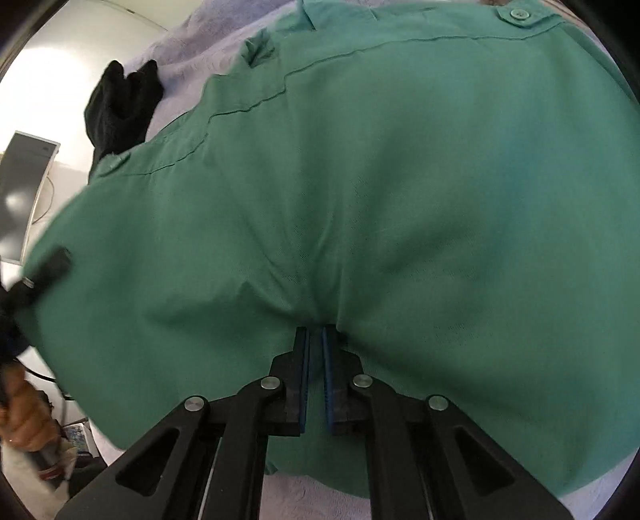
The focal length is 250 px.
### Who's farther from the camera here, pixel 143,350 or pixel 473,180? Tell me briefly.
pixel 143,350

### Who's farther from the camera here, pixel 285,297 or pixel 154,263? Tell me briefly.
pixel 154,263

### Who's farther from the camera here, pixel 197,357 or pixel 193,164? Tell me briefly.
pixel 193,164

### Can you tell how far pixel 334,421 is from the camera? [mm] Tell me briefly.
Close to 67mm.

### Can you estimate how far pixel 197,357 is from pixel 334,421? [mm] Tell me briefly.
About 106mm apart.

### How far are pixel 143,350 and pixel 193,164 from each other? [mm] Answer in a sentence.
I get 153mm.

